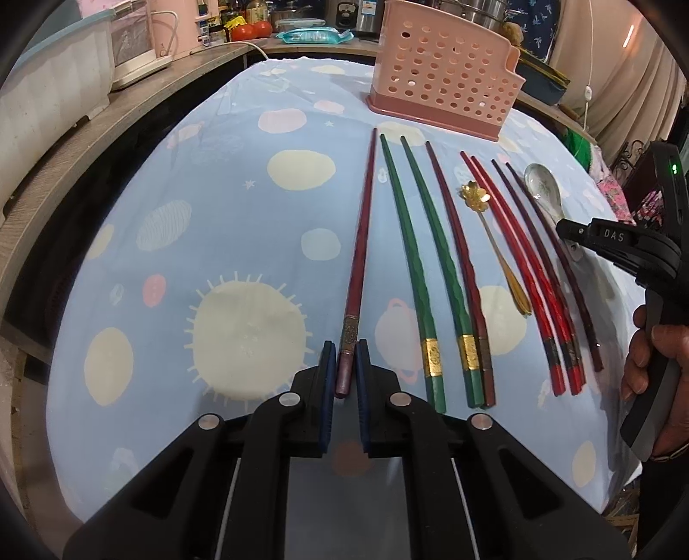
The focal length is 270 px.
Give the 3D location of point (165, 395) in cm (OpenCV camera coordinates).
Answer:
(-9.1, 5.8, 10.1)

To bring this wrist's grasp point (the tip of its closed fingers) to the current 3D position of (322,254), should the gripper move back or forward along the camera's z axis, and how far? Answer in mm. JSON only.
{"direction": "forward", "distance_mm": 22}

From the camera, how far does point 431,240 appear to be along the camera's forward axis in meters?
0.169

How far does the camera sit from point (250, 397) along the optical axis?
10.9 centimetres

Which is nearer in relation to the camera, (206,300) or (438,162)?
(206,300)

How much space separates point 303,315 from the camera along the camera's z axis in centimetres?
13.3

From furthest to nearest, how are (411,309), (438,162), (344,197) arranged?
(438,162) > (344,197) > (411,309)

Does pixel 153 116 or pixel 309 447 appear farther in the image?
pixel 153 116

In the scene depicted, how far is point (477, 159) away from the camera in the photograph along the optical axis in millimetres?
232

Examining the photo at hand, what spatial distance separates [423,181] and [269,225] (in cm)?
12.6

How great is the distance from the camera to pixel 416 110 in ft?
0.845

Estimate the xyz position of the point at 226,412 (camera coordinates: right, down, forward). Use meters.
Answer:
(-0.055, 0.062, 0.103)

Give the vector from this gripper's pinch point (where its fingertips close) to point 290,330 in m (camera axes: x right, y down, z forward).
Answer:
(-0.027, -0.009, -0.003)

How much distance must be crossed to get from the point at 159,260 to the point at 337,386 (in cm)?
13.3

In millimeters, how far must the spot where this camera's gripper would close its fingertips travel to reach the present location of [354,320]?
15

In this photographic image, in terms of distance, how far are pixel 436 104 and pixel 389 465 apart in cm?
33.6

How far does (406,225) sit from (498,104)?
0.815 feet

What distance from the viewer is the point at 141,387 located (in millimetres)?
100

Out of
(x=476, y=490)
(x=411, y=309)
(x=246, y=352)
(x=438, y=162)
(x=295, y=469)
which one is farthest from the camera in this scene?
(x=438, y=162)

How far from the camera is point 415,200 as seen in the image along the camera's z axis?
0.187 meters

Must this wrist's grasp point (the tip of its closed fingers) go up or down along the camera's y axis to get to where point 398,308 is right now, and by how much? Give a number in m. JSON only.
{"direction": "up", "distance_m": 0.019}

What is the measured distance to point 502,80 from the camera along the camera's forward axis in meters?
0.207

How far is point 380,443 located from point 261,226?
13.9 cm

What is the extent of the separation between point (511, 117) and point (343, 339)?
1.752ft

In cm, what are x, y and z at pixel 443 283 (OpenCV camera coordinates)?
(5.9, 0.2, 15.2)

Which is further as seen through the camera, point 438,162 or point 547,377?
point 438,162

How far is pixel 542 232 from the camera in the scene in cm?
19.2
